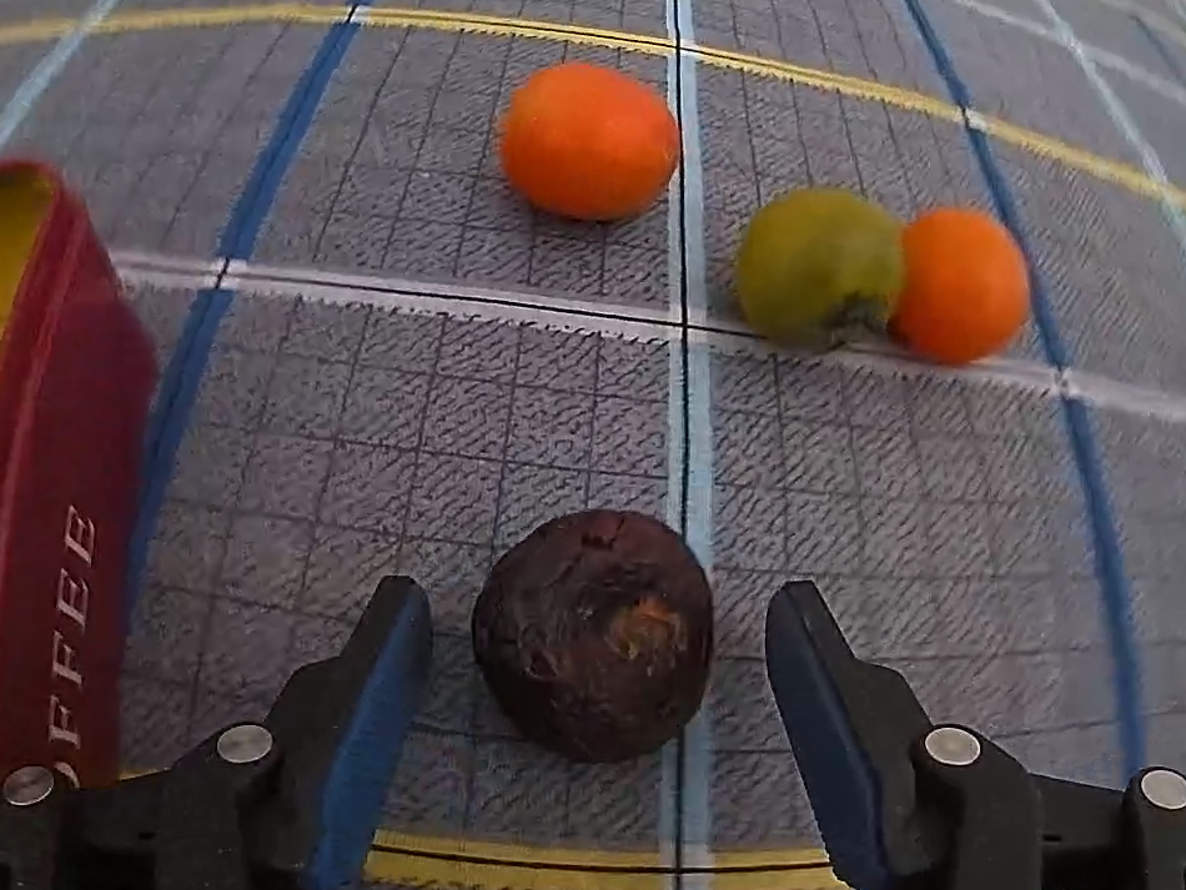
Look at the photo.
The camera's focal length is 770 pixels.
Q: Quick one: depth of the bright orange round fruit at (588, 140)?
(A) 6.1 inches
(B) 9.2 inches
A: A
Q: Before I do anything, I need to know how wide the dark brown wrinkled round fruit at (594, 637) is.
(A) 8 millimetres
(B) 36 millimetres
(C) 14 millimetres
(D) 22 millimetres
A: B
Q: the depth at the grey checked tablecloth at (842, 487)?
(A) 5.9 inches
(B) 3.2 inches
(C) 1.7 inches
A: A
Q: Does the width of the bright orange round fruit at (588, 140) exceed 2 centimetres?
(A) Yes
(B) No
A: A
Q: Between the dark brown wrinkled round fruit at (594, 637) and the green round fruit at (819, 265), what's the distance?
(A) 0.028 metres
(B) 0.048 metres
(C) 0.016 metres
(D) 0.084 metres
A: D
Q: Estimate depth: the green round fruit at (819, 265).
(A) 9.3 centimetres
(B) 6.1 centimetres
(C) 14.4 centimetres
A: C
